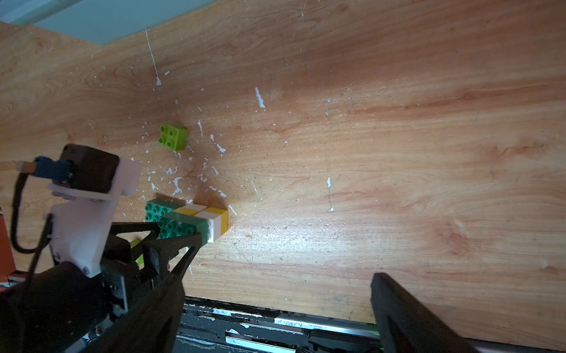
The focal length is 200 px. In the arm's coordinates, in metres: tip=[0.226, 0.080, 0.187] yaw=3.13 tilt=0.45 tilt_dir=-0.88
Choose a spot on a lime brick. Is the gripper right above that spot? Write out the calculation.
Lime brick: pixel (174, 135)
Where the gripper would land: (318, 196)
Gap right in the picture ≈ -0.211 m
Gap up in the picture ≈ 0.075 m
Picture right, in the arm's axes = (cos(yaw), sin(yaw)) = (cos(3.13), sin(3.13)) = (-1.000, 0.012)
Picture up, in the arm's axes = (-sin(yaw), cos(yaw)) = (-0.012, -1.000)
Move = gap right × picture right + gap up × picture up = -0.211 × (-1.000, 0.012) + 0.075 × (-0.012, -1.000) = (0.210, -0.078) m
New position = tip + move = (0.226, 0.080) + (0.210, -0.078) = (0.436, 0.002) m
Distance to move = √(0.210² + (-0.078)²) = 0.224 m
Lined up (within 0.02 m)? 0.224 ≥ 0.02, so no
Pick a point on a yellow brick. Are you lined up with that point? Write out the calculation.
Yellow brick: pixel (219, 211)
Where the gripper would land: (318, 196)
Gap right in the picture ≈ -0.144 m
Gap up in the picture ≈ -0.030 m
Picture right, in the arm's axes = (cos(yaw), sin(yaw)) = (cos(3.13), sin(3.13)) = (-1.000, 0.012)
Picture up, in the arm's axes = (-sin(yaw), cos(yaw)) = (-0.012, -1.000)
Move = gap right × picture right + gap up × picture up = -0.144 × (-1.000, 0.012) + (-0.030) × (-0.012, -1.000) = (0.144, 0.028) m
New position = tip + move = (0.226, 0.080) + (0.144, 0.028) = (0.370, 0.108) m
Distance to move = √(0.144² + 0.028²) = 0.147 m
Lined up (within 0.02 m)? 0.147 ≥ 0.02, so no
